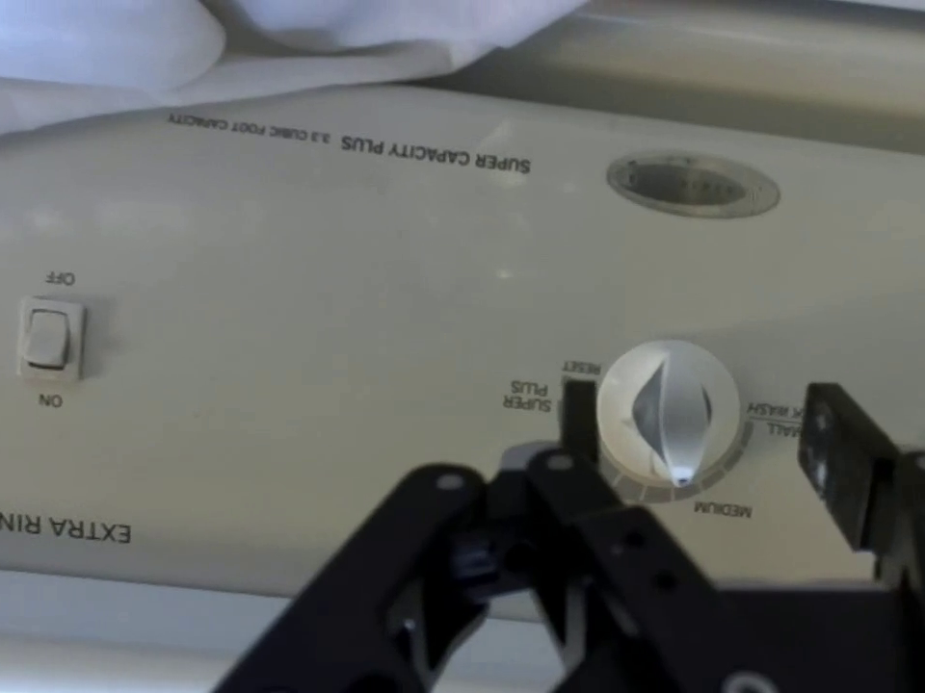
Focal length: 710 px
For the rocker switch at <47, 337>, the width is 0.6 in.
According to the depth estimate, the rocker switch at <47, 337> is 7.5 in from the camera.
